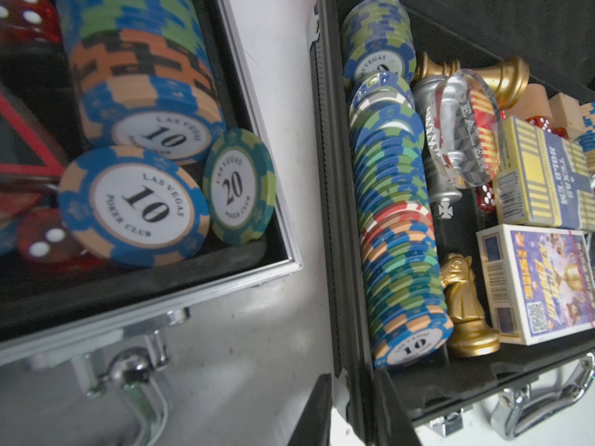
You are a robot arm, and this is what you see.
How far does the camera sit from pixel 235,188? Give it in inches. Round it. About 3 inches
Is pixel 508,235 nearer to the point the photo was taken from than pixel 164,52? No
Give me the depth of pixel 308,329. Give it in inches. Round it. About 5 inches
